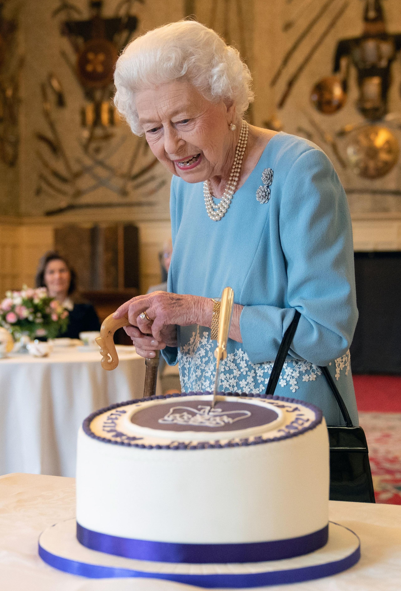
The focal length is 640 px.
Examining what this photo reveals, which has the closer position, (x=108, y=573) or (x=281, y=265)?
(x=108, y=573)

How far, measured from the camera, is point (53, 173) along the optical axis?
10.2 m

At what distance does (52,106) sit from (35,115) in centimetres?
32

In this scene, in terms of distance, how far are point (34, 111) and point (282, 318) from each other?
9879 mm

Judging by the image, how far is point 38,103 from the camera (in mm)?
10244

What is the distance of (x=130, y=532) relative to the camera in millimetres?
736

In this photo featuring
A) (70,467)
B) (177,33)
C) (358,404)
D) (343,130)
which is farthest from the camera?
(343,130)

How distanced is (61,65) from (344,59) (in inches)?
172

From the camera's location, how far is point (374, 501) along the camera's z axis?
1215 mm

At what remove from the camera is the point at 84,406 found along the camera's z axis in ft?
11.6

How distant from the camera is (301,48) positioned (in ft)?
30.8

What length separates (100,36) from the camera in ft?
33.0

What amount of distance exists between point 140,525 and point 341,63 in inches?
375

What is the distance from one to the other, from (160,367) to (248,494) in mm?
4379

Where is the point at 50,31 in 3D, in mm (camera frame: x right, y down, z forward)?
(-2401, -4212, 10260)

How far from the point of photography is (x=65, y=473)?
138 inches

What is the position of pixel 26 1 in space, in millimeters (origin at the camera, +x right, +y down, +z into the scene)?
(-2804, -4727, 10338)

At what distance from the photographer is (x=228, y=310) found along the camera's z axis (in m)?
0.92

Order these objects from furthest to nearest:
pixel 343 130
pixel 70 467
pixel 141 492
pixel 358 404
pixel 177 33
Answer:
pixel 343 130 → pixel 358 404 → pixel 70 467 → pixel 177 33 → pixel 141 492

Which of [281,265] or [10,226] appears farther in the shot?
[10,226]

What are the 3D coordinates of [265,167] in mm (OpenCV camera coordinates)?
(146, -288, 1439)

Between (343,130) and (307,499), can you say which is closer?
(307,499)

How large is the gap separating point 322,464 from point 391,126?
9.07 meters
